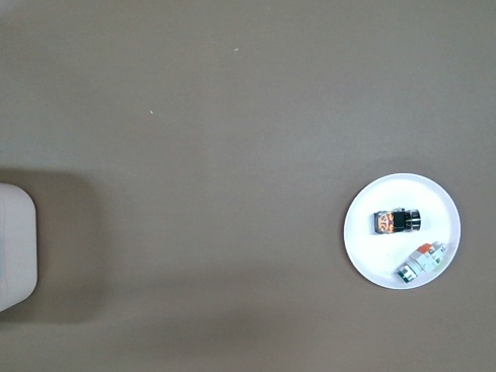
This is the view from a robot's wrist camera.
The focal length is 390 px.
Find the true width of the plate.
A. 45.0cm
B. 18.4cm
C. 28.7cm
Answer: B
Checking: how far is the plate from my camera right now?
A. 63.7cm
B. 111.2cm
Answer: A
